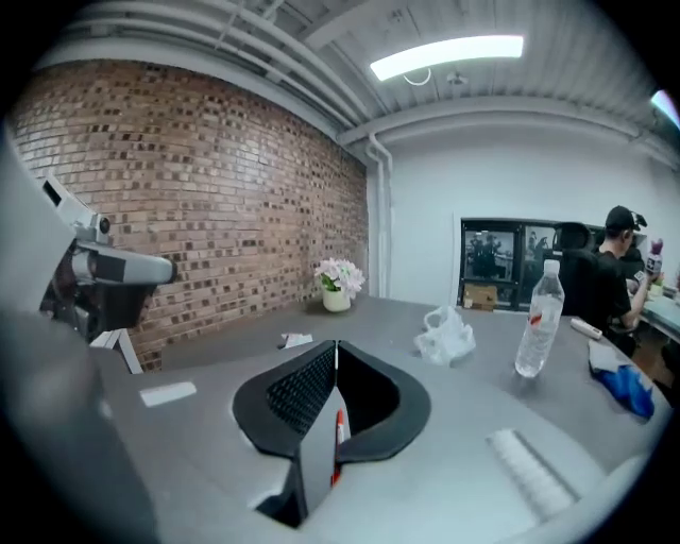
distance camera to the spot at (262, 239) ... 1.17 m
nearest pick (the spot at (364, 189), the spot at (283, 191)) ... the spot at (283, 191)
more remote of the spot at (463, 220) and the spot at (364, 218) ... the spot at (364, 218)
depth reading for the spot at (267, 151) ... 1.09 m
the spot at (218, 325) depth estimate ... 0.91 m
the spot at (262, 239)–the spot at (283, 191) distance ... 0.46 m
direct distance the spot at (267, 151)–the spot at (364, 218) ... 1.72 m
